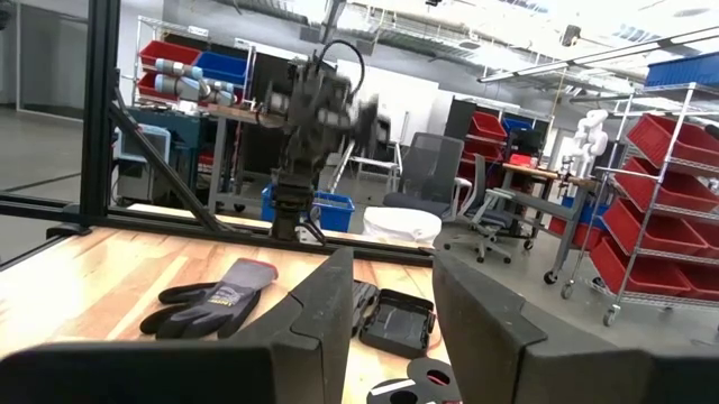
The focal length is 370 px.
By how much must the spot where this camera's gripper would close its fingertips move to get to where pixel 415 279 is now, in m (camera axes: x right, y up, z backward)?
(0.098, -0.134, -0.626)

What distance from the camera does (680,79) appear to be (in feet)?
8.112

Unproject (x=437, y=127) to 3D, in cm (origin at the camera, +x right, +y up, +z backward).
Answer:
(95.8, 96.9, -459.2)

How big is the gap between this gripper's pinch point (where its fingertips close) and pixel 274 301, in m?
0.476

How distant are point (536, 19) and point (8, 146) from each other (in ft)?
20.694

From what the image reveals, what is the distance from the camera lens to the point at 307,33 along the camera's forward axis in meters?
5.179

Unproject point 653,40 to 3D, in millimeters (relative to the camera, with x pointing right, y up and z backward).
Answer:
(2981, 1671, -3694)

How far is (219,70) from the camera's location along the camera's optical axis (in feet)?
11.207

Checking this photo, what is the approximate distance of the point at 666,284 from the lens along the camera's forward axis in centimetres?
269.6

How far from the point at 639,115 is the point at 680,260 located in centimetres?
116.3

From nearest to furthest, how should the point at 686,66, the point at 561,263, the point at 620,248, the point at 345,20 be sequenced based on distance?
the point at 686,66 < the point at 620,248 < the point at 561,263 < the point at 345,20

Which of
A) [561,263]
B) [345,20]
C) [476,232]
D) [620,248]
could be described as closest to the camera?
[620,248]

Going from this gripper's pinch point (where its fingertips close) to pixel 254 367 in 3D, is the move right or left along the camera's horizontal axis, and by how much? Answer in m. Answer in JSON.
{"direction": "left", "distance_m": 0.021}

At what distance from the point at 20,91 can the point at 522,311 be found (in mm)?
7116

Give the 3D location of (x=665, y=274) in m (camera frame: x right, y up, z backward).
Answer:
(2.298, -0.530, -2.729)

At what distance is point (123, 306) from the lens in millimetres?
455

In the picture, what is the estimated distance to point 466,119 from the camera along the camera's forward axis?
448.3 centimetres

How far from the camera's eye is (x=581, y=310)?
279.8cm

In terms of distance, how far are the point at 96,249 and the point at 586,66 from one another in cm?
590.8

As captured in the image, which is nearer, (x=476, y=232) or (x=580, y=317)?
(x=580, y=317)

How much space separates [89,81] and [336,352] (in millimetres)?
756

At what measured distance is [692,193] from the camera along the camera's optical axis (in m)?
2.583

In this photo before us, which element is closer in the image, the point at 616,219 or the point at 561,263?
the point at 616,219

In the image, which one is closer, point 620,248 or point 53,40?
point 620,248

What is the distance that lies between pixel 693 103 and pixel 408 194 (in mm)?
2150

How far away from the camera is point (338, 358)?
77 mm

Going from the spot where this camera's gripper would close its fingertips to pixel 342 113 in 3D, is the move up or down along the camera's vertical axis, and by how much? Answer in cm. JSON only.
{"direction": "up", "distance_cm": 14.5}
